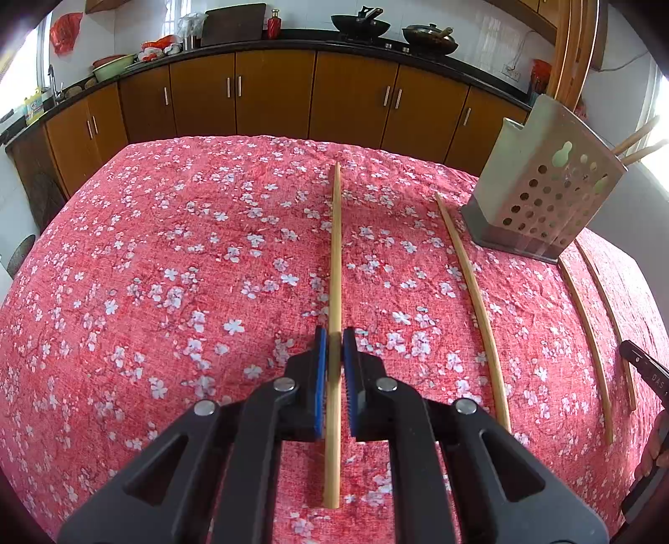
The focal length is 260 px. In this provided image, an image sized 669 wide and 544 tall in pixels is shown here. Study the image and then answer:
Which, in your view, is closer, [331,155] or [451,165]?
[331,155]

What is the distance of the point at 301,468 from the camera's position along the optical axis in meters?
0.088

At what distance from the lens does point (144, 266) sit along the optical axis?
0.141 meters

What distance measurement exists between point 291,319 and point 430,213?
0.157m

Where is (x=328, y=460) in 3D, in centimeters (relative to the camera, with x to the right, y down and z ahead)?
(-0.2, 8.1, 9.0)

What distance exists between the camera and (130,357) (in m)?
0.103

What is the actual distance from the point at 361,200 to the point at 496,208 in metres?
0.115

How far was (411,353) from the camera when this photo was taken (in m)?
0.131

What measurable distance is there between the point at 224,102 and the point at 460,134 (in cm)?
122.8

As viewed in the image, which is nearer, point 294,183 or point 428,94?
point 294,183

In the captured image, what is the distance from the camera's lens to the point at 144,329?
0.115 metres

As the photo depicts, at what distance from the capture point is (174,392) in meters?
0.098

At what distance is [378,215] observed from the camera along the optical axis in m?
0.202

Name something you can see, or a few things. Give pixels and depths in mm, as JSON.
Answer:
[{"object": "perforated beige utensil holder", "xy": [543, 184], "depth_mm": 141}, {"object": "bamboo chopstick", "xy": [335, 260], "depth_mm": 161}, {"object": "red flowered tablecloth", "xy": [167, 272], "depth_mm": 141}]

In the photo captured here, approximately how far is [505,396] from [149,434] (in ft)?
0.624

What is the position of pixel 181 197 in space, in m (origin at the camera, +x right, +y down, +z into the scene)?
(-0.132, -0.066, 0.189)

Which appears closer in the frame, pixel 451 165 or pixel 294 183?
pixel 294 183

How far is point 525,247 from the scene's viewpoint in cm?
19.5
